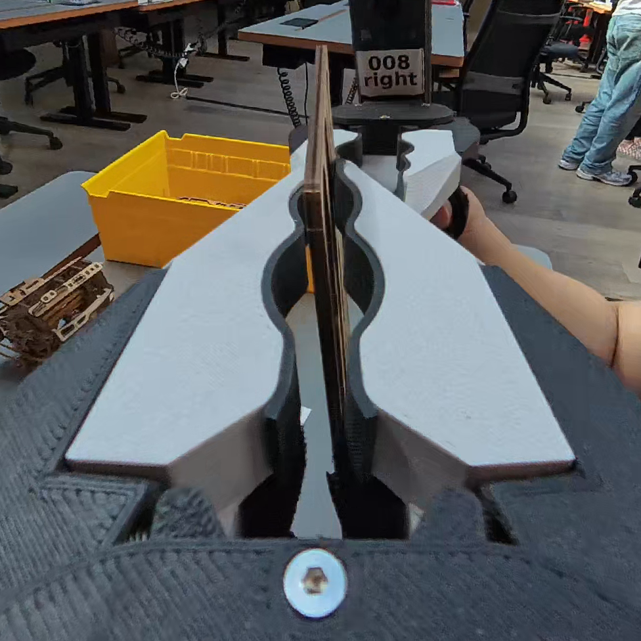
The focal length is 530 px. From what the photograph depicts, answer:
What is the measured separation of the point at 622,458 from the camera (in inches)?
2.69

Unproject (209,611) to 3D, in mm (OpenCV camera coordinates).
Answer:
(-10, 25, 55)

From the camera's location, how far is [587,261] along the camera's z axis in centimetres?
221.4

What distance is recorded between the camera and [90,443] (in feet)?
0.237

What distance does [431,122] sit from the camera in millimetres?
261

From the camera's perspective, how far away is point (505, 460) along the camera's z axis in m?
0.069

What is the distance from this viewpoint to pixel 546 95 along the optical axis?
4.464 metres

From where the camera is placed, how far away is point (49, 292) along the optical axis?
456 mm

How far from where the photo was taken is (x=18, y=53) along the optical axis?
8.109 ft

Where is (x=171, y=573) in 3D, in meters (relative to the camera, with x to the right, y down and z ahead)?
(-0.014, 0.023, 0.057)

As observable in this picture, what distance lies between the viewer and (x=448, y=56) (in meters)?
1.521
